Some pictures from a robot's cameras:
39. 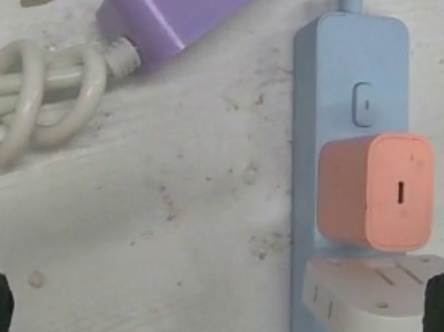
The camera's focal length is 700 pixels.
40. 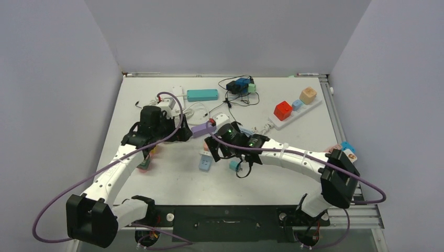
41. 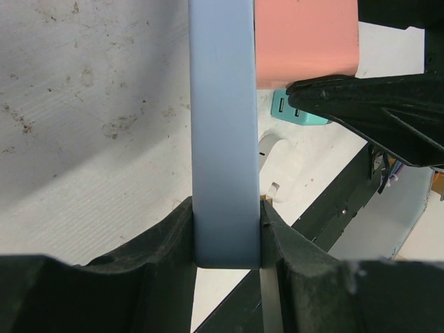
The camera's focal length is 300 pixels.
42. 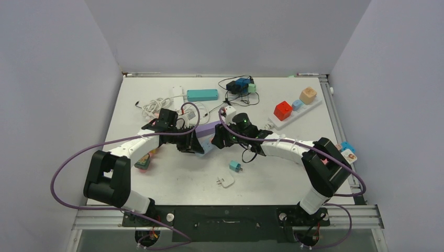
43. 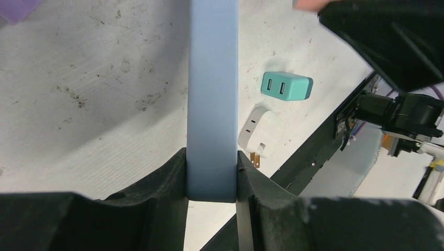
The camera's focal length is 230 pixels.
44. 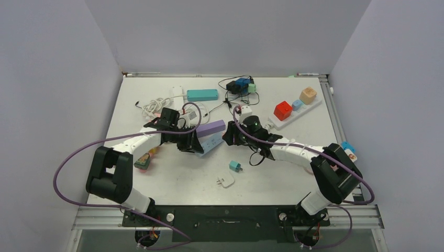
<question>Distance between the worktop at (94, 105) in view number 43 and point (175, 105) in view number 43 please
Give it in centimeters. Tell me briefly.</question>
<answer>About 6.5 centimetres apart.</answer>
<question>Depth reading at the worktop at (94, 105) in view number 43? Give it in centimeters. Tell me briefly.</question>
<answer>I'd say 15.6 centimetres.</answer>
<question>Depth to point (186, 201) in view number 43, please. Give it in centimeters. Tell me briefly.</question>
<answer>Depth: 13.0 centimetres.</answer>
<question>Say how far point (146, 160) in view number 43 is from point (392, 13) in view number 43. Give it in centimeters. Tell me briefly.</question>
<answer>approx 19.7 centimetres</answer>
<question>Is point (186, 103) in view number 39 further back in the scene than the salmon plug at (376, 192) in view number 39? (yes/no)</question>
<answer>yes</answer>
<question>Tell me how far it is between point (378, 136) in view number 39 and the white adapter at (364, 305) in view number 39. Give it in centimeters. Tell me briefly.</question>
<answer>6.0 centimetres</answer>
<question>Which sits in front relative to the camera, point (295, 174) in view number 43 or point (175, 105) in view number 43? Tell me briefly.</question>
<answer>I'd say point (175, 105) in view number 43.</answer>
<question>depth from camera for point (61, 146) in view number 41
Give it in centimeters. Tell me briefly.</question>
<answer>Looks like 16.7 centimetres.</answer>
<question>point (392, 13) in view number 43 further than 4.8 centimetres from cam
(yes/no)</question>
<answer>yes</answer>
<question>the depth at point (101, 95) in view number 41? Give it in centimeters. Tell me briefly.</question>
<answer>Estimated at 17.2 centimetres.</answer>
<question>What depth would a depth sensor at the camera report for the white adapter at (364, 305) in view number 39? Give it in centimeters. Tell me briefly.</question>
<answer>23.8 centimetres, roughly.</answer>
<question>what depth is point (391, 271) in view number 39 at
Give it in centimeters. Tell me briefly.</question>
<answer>I'd say 27.0 centimetres.</answer>
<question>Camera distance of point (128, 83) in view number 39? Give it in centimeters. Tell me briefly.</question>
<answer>Roughly 29.2 centimetres from the viewpoint.</answer>
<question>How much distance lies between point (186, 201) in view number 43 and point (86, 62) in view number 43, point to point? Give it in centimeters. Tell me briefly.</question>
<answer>roughly 10.8 centimetres</answer>
